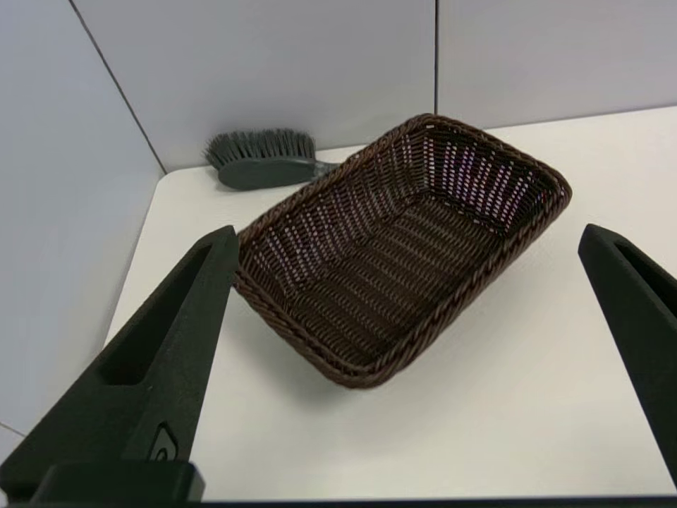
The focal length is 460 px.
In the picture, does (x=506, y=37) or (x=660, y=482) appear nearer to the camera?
(x=660, y=482)

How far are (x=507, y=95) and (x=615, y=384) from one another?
0.407 m

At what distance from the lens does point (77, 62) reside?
1.726ft

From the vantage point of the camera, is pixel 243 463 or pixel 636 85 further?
pixel 636 85

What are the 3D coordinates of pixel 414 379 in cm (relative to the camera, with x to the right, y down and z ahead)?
(7.1, 11.7, 41.6)

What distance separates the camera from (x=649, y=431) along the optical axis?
13.57 inches

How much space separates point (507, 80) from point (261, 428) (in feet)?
1.712

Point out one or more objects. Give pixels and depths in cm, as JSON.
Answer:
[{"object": "brush", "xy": [266, 159], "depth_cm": 60.7}]

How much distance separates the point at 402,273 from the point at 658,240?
0.940 ft

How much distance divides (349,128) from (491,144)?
0.247 metres

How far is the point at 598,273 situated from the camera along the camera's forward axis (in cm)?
10.8

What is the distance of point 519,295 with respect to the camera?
17.93 inches

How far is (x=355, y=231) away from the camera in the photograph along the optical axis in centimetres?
51.1

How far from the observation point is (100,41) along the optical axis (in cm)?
55.7

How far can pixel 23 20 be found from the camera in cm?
45.7

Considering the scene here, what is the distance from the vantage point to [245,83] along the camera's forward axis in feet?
1.958

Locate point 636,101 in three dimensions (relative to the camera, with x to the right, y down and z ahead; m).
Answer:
(0.428, -0.220, 0.614)

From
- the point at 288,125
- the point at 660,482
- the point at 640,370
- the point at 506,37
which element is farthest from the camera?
the point at 288,125
